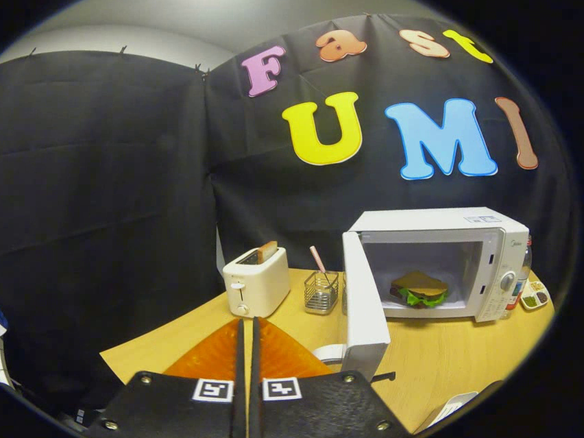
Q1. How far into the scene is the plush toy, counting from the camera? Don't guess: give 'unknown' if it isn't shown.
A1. unknown

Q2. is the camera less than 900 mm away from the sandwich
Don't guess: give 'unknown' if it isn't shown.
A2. yes

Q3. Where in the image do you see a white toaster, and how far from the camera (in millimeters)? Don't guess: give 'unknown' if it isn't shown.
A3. (256, 280), 502 mm

